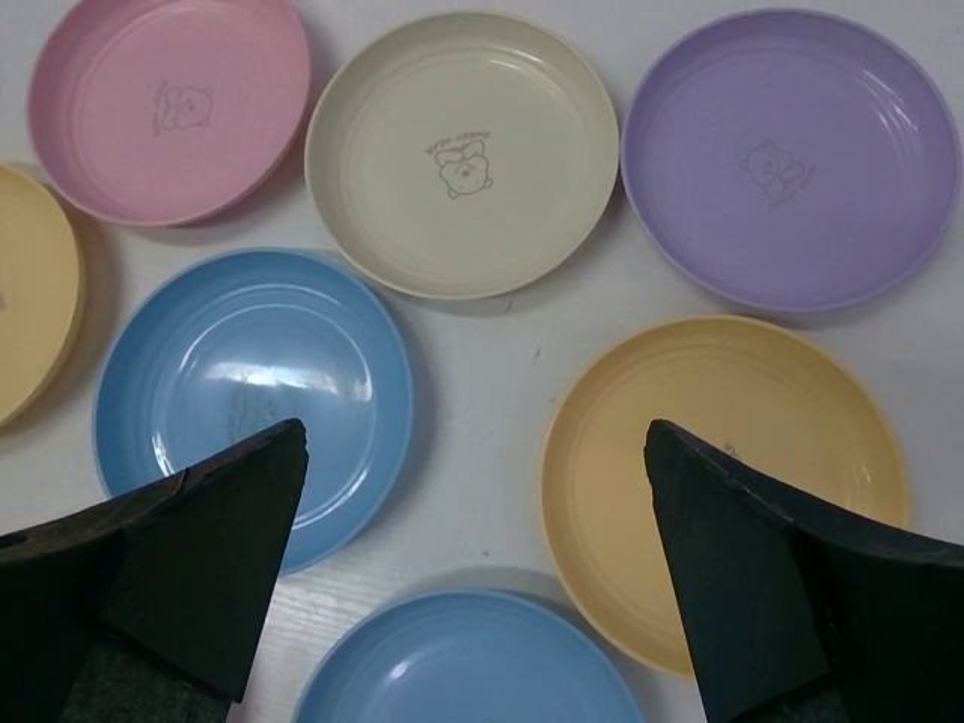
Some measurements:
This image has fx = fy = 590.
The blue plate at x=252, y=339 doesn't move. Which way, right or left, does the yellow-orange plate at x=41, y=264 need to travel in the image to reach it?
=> right
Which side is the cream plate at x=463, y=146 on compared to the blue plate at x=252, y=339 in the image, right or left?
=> right
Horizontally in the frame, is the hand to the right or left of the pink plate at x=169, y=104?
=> right
